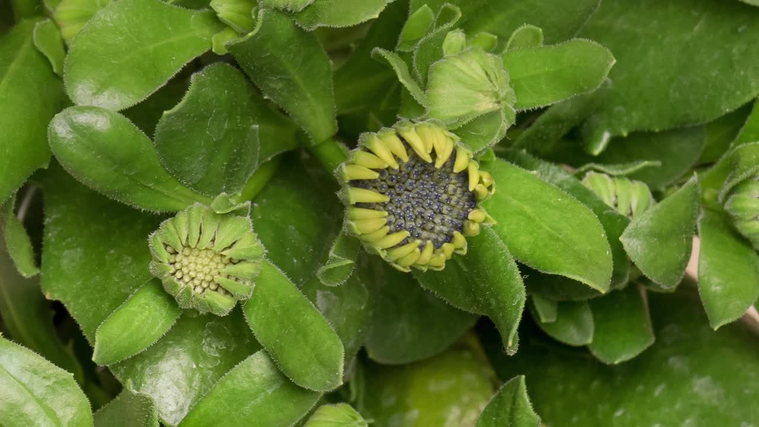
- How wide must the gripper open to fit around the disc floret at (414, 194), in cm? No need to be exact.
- Looks like 2 cm.
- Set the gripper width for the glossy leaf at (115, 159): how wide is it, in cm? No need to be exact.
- It's about 1 cm across.
